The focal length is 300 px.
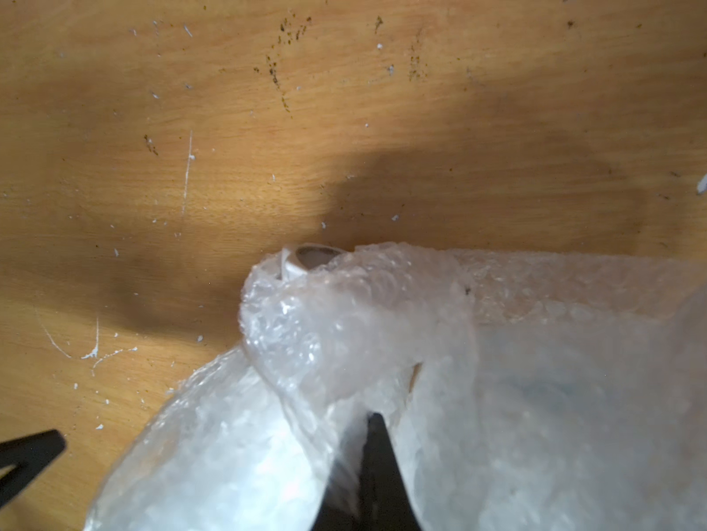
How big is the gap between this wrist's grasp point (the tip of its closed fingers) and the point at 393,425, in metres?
0.022

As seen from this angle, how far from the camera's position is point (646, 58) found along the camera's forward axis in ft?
0.434

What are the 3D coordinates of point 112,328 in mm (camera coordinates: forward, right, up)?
(266, -216, -53)

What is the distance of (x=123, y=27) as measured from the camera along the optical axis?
0.227 metres

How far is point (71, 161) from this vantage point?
261mm

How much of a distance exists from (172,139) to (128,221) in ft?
0.255

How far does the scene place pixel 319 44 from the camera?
17.9 centimetres

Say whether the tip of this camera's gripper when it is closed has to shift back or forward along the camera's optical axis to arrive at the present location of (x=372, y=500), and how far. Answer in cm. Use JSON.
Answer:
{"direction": "back", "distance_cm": 2.9}

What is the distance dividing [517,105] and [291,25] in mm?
141

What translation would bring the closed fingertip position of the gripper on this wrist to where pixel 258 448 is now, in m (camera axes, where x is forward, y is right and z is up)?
(0.013, -0.035, -0.012)

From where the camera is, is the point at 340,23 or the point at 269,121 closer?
the point at 340,23

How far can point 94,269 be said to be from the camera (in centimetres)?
26.5

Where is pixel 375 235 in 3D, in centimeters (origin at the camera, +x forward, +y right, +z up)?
(18.0, 1.3, 1.7)

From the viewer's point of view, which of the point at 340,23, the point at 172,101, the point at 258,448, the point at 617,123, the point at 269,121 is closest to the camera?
the point at 258,448

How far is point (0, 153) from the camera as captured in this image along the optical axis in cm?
29.3

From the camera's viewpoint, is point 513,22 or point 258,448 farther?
point 513,22

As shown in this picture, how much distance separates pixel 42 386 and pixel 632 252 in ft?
1.649

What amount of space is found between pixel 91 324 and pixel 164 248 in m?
0.117

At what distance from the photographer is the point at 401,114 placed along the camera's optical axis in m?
0.168

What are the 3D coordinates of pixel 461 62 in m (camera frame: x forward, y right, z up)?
(0.156, 0.057, 0.100)

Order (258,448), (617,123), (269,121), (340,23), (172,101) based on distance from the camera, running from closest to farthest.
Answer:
(258,448) < (617,123) < (340,23) < (269,121) < (172,101)

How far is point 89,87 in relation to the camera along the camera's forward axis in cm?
24.5

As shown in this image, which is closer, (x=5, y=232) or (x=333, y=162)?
(x=333, y=162)

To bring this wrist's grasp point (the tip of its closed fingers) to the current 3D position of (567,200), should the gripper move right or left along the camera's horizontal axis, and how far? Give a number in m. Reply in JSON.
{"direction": "right", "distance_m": 0.106}

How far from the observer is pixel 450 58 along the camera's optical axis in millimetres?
157

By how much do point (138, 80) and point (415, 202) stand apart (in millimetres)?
231

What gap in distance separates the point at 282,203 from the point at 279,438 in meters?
0.134
